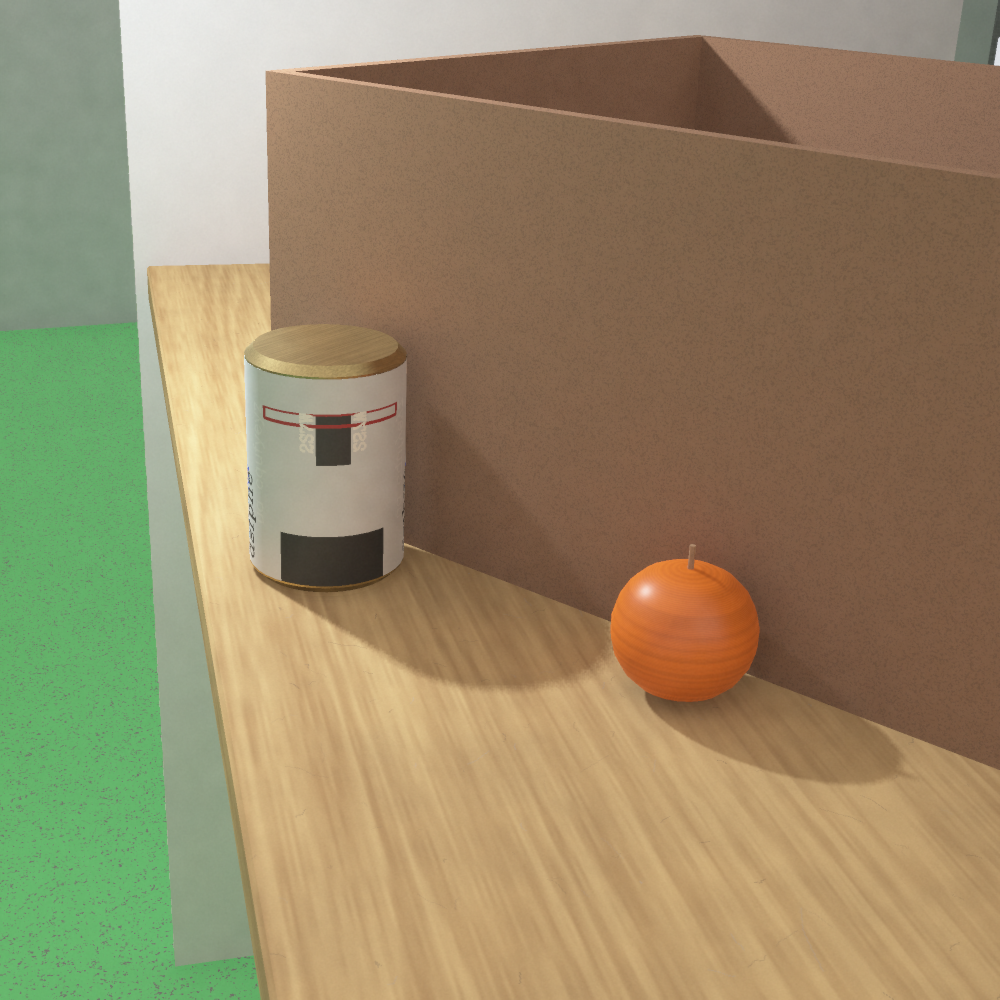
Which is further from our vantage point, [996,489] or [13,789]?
[13,789]

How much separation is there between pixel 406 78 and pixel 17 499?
205.5 centimetres

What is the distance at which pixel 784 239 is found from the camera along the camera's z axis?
0.548 m

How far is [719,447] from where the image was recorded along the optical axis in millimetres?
593

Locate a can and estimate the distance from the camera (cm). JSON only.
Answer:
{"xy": [326, 455], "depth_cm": 64.1}

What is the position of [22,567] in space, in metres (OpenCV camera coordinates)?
(-0.784, 0.111, 2.369)

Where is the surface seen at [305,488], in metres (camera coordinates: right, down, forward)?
(-0.087, -0.005, 0.648)

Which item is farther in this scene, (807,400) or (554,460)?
(554,460)

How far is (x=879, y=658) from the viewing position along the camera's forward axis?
1.883 feet

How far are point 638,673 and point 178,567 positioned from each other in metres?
0.842

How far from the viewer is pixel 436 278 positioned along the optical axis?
0.663m

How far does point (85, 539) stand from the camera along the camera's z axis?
2.479 meters

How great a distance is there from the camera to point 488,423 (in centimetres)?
66.8

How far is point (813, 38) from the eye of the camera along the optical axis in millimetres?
1303

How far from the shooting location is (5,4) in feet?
10.899

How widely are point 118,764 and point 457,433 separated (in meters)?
1.314

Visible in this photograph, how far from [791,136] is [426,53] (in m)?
0.392
